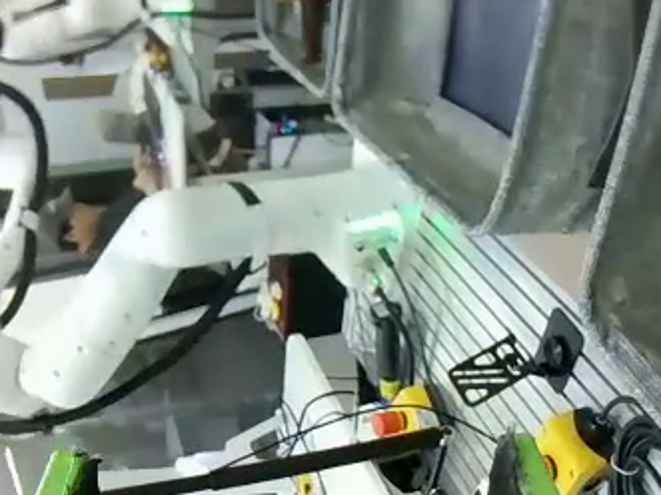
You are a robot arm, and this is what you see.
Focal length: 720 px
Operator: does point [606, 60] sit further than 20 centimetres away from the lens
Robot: Yes.
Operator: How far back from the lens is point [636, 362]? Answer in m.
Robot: 0.367 metres.
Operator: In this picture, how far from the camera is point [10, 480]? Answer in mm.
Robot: 3231 millimetres.
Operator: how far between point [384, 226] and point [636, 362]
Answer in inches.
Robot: 27.7 inches.
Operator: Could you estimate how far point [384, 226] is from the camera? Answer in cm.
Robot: 105.9 centimetres.
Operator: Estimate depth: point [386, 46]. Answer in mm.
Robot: 644 millimetres.
